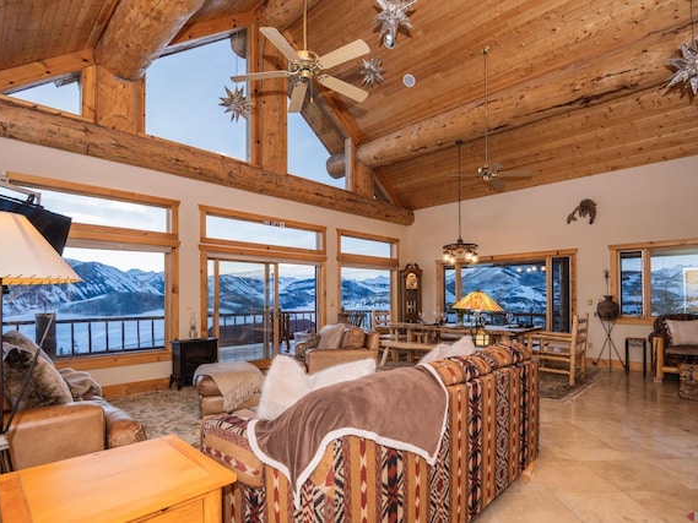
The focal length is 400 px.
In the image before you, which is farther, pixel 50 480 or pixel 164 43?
pixel 164 43

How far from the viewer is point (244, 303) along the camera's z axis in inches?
260

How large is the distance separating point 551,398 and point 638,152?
4.44m

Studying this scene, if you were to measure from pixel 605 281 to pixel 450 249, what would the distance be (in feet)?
9.72

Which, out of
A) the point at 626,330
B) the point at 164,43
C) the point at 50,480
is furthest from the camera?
the point at 626,330

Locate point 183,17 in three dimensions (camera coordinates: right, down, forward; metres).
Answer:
(-1.71, -2.52, 4.11)

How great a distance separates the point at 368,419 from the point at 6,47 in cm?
528

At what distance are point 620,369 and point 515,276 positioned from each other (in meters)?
2.42

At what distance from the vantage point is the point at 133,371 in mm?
5192

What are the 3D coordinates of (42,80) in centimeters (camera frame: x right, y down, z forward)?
(-363, -214, 468)

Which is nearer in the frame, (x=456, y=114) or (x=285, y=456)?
(x=285, y=456)

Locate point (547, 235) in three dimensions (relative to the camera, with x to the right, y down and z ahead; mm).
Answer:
(3794, -492, 7648)

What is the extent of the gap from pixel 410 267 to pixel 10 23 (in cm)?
749

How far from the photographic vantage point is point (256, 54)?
667 centimetres

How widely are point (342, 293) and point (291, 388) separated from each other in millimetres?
6294

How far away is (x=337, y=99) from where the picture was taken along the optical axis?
7815 millimetres

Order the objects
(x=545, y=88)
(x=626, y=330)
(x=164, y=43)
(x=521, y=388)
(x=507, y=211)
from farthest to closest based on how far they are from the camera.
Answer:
(x=507, y=211)
(x=626, y=330)
(x=545, y=88)
(x=164, y=43)
(x=521, y=388)

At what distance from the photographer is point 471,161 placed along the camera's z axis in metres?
7.78

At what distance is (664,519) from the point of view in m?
2.34

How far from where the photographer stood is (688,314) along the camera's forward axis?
242 inches

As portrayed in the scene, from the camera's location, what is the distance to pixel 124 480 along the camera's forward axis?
137cm

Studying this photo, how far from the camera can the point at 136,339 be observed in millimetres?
6188

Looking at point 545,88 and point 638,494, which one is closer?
point 638,494
